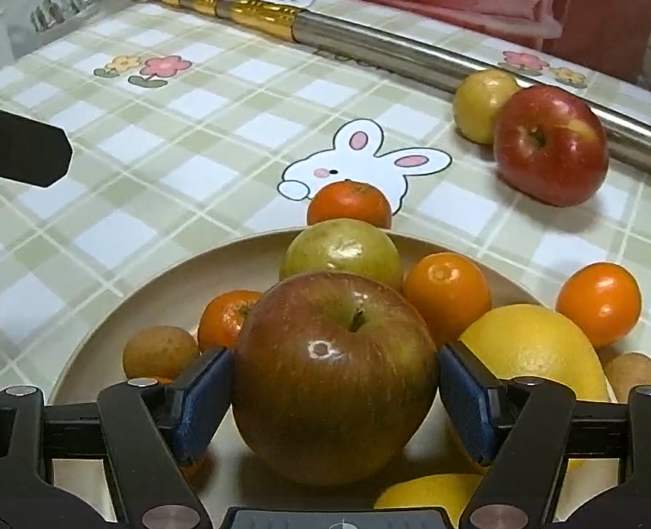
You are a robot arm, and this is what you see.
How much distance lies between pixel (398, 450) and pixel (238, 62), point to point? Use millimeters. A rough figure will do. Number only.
389
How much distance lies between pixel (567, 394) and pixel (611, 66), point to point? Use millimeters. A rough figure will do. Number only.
689
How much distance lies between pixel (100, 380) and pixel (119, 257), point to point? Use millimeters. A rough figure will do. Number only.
107
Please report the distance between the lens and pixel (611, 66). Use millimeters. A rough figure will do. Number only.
628
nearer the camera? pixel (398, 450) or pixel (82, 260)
pixel (398, 450)
